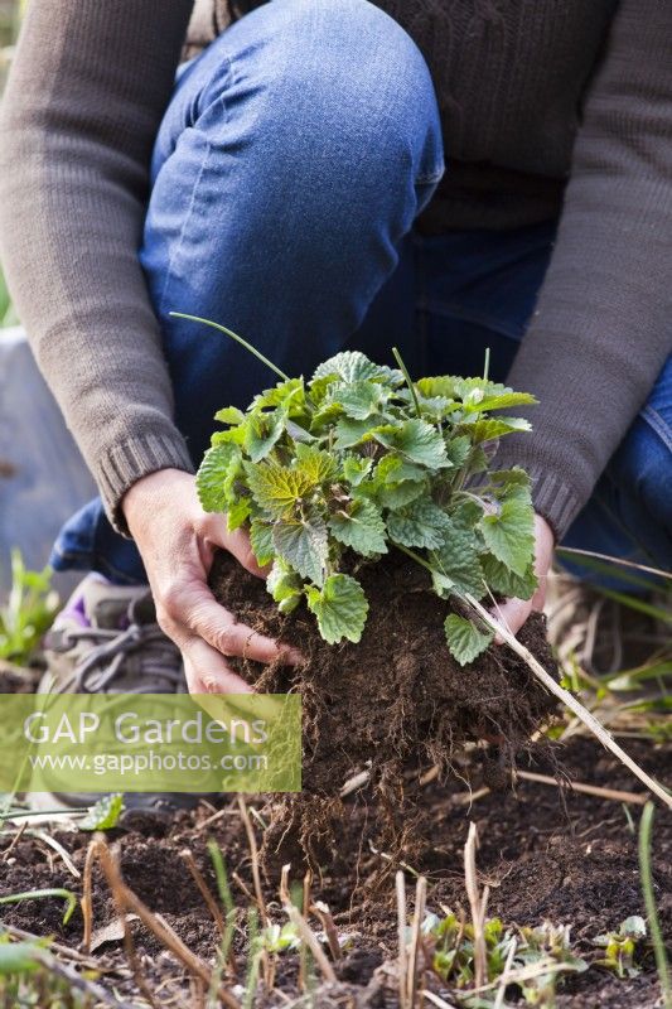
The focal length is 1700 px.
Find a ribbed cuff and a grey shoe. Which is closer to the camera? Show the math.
Ribbed cuff: pixel (542, 495), depth: about 104.6 cm
Grey shoe: pixel (112, 666), depth: about 119.3 cm
Compare the depths: 104.6 < 119.3
Closer to the camera: ribbed cuff
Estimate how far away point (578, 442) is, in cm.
107.2
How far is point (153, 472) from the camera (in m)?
1.032
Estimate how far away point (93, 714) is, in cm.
118.3
